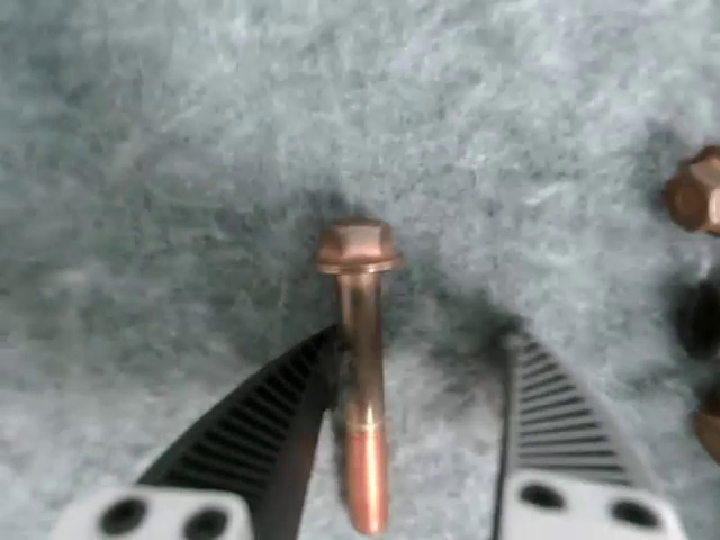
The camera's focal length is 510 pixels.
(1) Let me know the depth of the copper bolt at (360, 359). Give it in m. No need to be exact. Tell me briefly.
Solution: Roughly 0.11m from the viewpoint.
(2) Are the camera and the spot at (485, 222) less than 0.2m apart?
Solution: Yep
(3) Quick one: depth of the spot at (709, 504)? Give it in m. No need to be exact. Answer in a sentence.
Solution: It's roughly 0.13m from the lens.
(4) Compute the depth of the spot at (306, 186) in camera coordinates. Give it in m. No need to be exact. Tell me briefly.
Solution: Around 0.12m.
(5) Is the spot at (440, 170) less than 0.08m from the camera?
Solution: Nope
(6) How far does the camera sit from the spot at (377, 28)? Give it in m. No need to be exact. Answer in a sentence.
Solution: The spot at (377, 28) sits about 0.11m away.
